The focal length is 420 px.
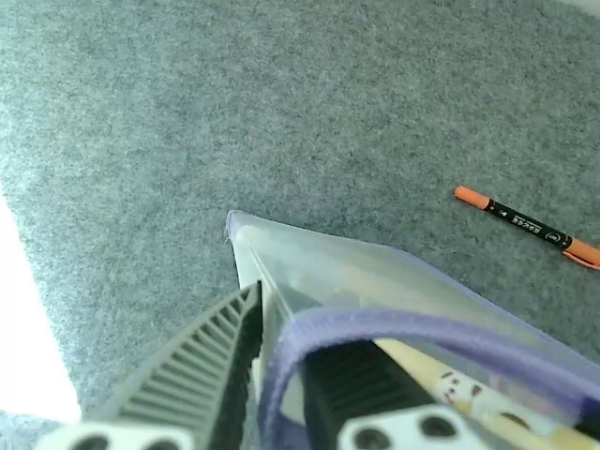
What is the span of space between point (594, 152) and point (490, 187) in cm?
11.1

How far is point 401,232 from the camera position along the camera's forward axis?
1.043 feet

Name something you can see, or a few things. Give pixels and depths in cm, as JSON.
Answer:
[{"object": "orange-capped pen", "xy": [525, 225], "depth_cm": 33.0}]

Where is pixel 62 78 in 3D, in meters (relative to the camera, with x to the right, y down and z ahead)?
(-0.162, -0.101, 0.291)

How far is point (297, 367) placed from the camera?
0.340ft

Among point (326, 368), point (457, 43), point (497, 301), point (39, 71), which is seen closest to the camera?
point (326, 368)

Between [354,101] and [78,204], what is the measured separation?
0.213m

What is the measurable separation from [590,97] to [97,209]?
16.45 inches

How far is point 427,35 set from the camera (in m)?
0.358

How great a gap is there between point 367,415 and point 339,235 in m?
0.230

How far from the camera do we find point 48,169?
0.910ft

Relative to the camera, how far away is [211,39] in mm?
318

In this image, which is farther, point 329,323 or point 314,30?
point 314,30

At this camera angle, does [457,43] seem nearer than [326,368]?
No

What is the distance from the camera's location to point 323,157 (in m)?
0.318

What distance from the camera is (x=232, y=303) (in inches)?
4.93

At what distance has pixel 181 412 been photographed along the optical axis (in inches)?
3.21

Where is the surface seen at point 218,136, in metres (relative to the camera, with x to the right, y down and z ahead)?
(-0.057, -0.064, 0.305)
